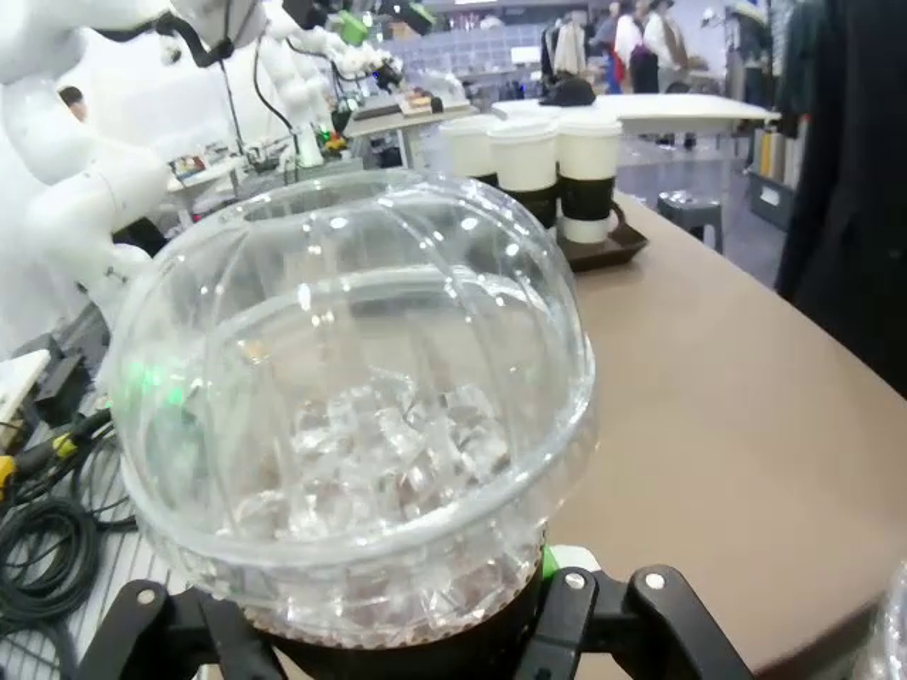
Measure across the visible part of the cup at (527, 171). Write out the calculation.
Physical size ≈ 7.2 cm
Opposite edges: (497, 173), (555, 171)
Size in pixels = sqrt((555 - 497)^2 + (173 - 171)^2) = 58 px
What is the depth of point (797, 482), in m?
0.305
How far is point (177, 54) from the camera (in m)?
1.960
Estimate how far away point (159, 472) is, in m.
0.076
